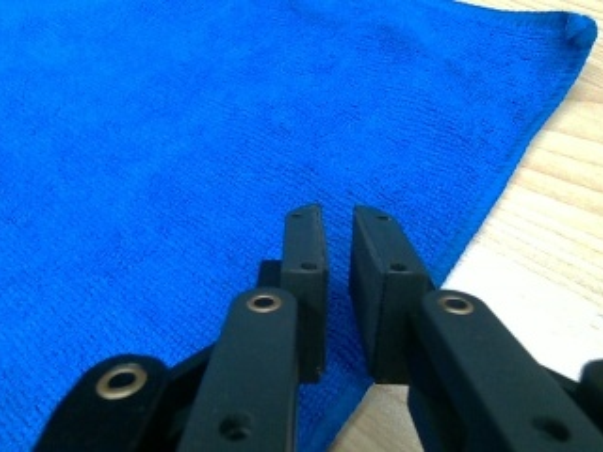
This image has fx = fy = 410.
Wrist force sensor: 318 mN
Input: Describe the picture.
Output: A black two-fingered gripper is over a blue cloth lying on a light wood-grain surface.
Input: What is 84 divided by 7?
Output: 12
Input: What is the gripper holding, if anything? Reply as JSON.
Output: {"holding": null}
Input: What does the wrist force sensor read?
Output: The wrist force sensor reads 318 mN.
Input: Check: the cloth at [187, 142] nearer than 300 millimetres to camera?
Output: yes
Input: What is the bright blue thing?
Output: A cloth
